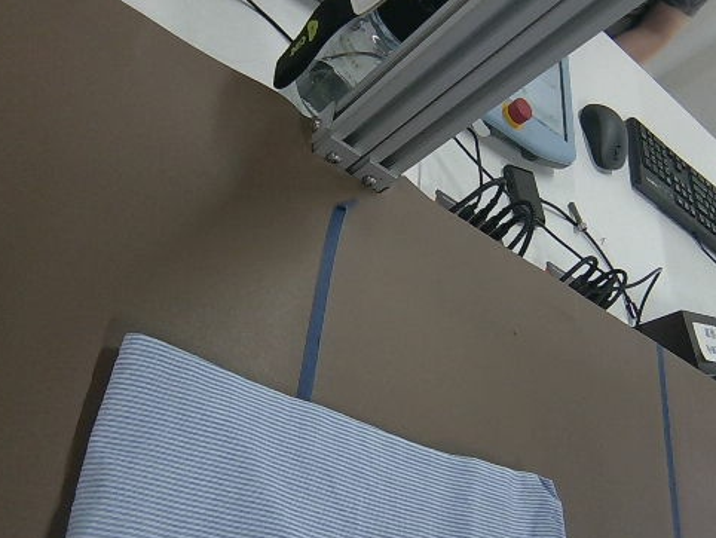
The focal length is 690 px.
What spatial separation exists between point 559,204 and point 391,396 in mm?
521

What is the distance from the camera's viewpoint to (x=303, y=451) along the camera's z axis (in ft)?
1.276

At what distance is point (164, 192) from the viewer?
0.399 m

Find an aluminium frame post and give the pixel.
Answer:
[479,46]

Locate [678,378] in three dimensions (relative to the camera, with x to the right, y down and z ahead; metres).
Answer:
(0.327, 0.112, 0.700)

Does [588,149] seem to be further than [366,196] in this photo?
Yes

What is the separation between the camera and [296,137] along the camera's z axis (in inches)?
19.05

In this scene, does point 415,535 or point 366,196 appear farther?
point 366,196

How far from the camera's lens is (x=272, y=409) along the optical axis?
387mm

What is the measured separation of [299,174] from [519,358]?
22.9cm

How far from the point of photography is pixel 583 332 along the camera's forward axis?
620 millimetres

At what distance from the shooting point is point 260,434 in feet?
1.229

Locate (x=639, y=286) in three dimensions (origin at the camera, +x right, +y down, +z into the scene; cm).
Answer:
(38.3, 2.3, 94.0)

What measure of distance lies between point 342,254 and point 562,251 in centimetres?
45.3

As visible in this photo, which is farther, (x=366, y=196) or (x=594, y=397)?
(x=594, y=397)

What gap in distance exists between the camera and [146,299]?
36.7cm

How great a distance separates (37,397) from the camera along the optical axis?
1.028 feet

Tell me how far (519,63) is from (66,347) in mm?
288
